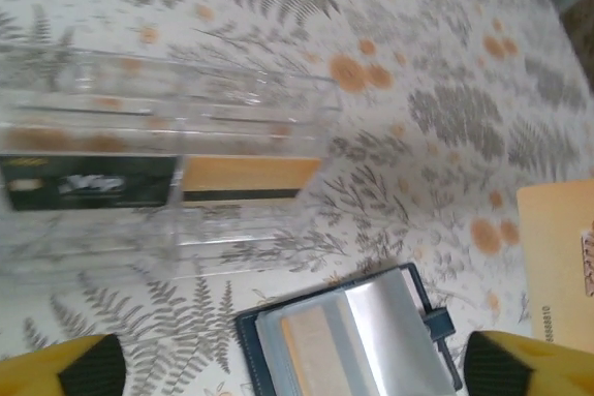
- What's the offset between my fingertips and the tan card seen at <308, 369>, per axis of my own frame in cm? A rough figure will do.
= right: 1; down: 15; forward: 13
